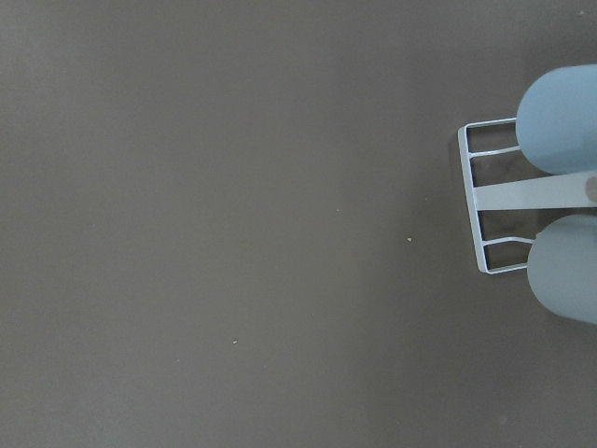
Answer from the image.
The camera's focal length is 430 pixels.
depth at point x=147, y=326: 401 mm.
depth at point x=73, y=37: 393 mm.
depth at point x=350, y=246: 415 mm.
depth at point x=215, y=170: 404 mm.
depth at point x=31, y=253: 391 mm.
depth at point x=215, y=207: 404 mm.
